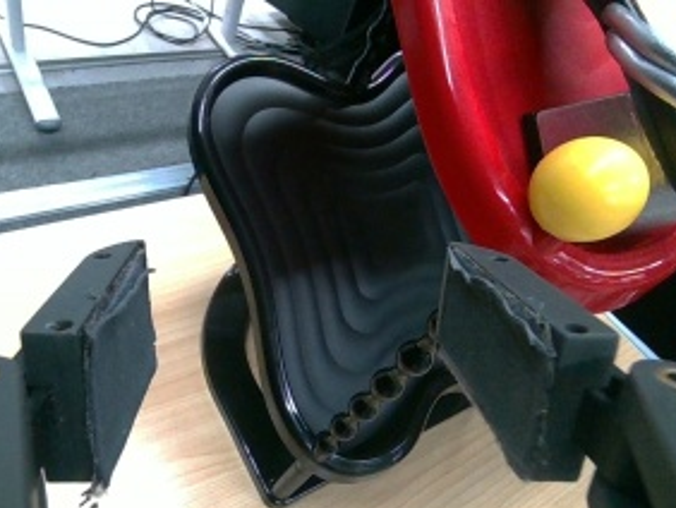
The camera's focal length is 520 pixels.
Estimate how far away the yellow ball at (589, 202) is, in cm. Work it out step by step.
Physical span ~ 3.0 cm
Endpoints: (589, 137), (589, 240)
Span in the image = 240 - 137 = 103 px
Distance = focal length * physical span / span in the image = 520 * 3.0 / 103 = 15.1 cm
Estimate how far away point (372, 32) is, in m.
0.403
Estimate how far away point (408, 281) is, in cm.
41.4
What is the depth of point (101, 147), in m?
1.509
